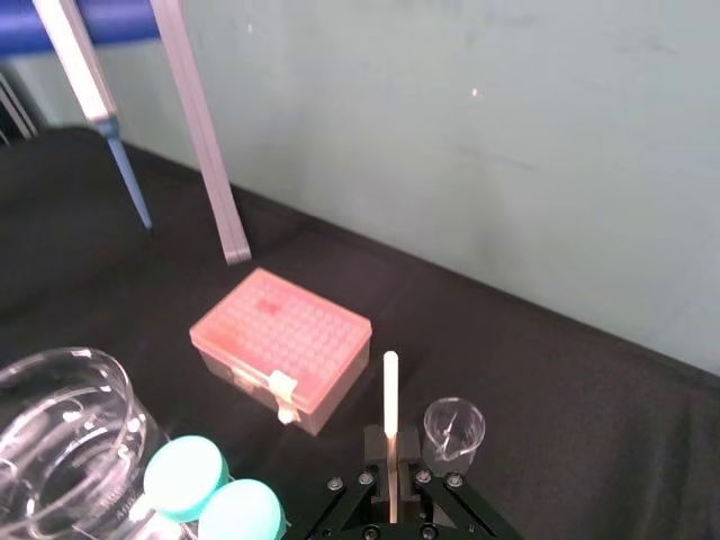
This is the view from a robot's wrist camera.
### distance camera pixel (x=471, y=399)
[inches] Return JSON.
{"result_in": 14.0}

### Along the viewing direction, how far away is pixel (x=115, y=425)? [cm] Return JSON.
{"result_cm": 27.4}

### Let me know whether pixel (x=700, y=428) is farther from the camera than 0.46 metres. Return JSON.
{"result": false}

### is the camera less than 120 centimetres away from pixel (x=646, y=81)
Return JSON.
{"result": true}

